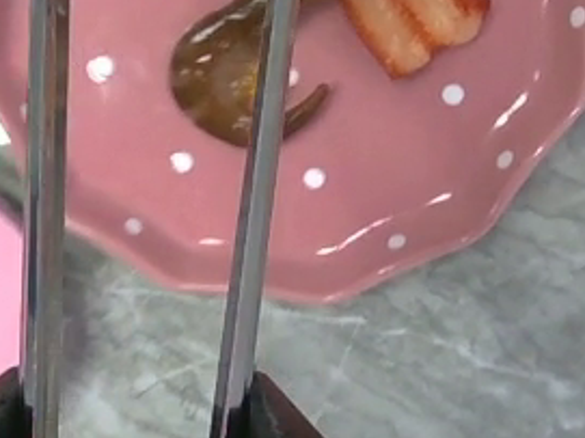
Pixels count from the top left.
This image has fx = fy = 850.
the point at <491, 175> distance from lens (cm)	27.6
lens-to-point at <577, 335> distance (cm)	30.5
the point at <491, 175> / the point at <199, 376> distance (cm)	12.4
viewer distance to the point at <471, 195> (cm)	27.8
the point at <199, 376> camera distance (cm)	31.1
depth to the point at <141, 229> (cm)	28.5
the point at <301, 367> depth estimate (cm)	31.0
